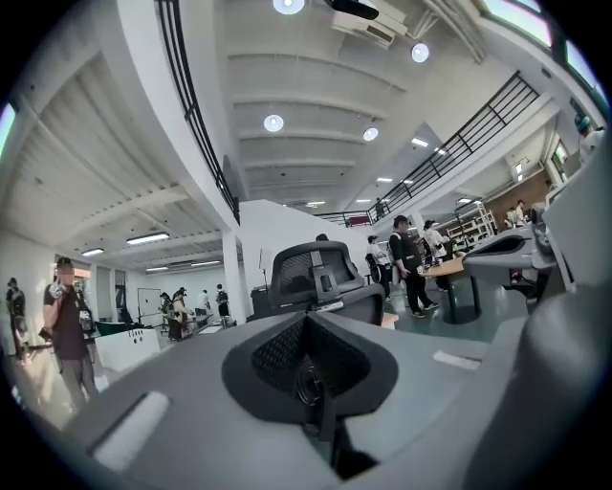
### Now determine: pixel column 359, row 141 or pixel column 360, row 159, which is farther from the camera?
Pixel column 360, row 159

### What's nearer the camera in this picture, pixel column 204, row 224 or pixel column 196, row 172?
Pixel column 196, row 172

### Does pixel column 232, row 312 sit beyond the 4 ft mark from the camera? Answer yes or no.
Yes

